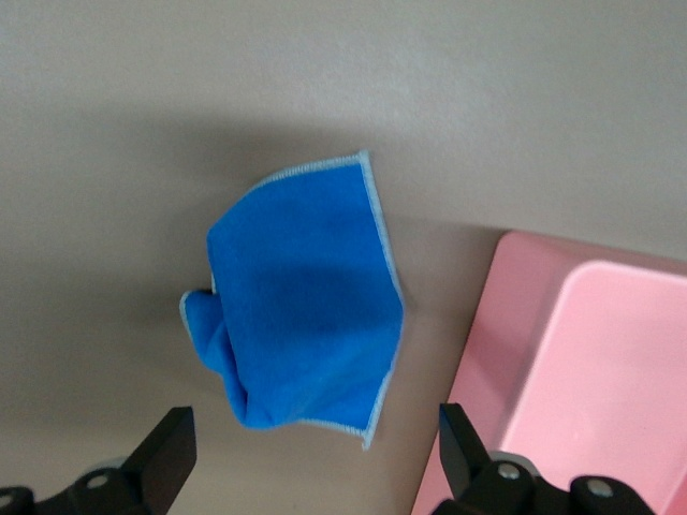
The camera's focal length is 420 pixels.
Input: Looking at this frame, how far are the fingertips from the cloth located at <306, 323> in cm? Digits only.
Output: 9.7
